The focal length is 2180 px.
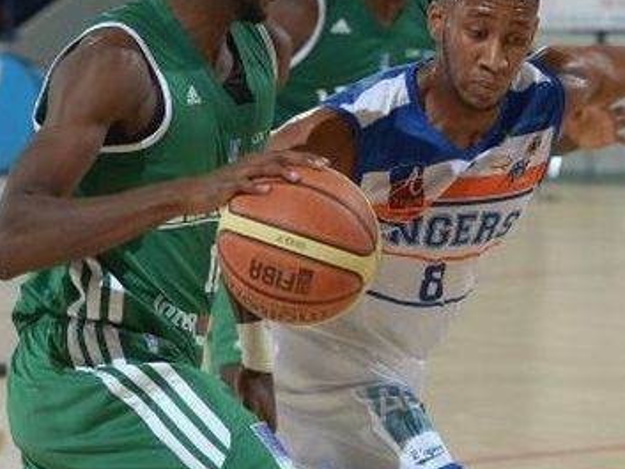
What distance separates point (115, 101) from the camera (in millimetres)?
4242

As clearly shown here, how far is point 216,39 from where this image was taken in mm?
4551

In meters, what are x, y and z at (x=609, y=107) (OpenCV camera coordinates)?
(0.79, -0.34, 5.76)

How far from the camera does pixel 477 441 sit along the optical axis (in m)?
8.50

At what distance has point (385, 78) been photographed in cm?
518

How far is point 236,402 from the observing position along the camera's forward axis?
14.5 feet

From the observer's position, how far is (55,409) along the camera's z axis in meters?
4.41

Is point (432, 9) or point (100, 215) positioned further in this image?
point (432, 9)

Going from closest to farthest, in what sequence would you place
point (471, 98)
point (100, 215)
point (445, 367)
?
point (100, 215)
point (471, 98)
point (445, 367)

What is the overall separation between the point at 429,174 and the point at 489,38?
1.28 feet

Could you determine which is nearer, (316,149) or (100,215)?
(100,215)

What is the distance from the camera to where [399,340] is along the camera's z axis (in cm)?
533

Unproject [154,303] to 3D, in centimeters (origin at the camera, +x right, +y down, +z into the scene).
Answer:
(-32, 14, 446)

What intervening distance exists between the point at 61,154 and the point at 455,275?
4.73 feet

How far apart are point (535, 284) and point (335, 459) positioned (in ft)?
26.3

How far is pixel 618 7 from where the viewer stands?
18.6 metres

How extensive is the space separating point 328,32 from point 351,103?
2.62 m

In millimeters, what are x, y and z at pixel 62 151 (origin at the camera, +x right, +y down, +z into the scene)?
(-470, -157, 4130)

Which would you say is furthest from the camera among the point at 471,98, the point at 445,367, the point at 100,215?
the point at 445,367

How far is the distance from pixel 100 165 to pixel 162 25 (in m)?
0.33

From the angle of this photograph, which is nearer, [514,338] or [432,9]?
[432,9]

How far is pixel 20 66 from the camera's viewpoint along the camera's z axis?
64.2 ft

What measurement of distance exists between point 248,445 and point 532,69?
138cm
